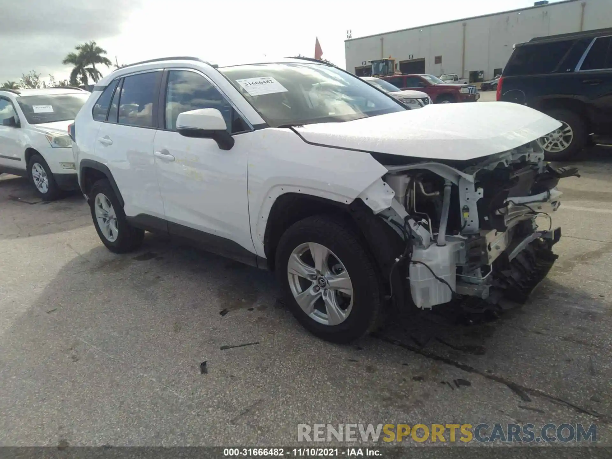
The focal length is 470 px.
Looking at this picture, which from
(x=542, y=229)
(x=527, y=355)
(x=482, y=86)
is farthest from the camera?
(x=482, y=86)

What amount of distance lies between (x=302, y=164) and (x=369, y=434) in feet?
5.03

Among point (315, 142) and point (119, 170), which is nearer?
point (315, 142)

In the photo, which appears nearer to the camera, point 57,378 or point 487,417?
point 487,417

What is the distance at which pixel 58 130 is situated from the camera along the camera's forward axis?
26.6 ft

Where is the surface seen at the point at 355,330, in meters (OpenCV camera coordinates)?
(0.30, 0.62, 2.91)

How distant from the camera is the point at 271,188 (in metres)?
3.07

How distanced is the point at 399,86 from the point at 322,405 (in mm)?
20377

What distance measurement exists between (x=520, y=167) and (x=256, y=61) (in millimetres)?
2234

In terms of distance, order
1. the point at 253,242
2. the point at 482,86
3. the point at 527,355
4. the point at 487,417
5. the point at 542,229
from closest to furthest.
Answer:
the point at 487,417, the point at 527,355, the point at 253,242, the point at 542,229, the point at 482,86

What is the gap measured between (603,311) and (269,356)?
7.51 ft

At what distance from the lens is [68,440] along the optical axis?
244 cm

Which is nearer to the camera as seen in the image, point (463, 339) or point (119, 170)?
point (463, 339)

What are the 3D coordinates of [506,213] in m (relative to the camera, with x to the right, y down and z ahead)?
(1.17, -0.09, 2.76)

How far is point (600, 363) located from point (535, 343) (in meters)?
0.36

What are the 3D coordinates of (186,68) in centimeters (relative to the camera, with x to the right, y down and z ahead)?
(-97, -131, 384)

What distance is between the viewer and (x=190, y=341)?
3.31m

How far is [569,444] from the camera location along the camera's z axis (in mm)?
2160

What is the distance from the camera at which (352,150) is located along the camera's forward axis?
2672 millimetres

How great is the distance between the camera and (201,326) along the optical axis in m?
3.51

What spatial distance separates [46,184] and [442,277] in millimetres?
7879

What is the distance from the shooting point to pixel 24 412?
268 cm

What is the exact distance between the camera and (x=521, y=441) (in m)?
2.20
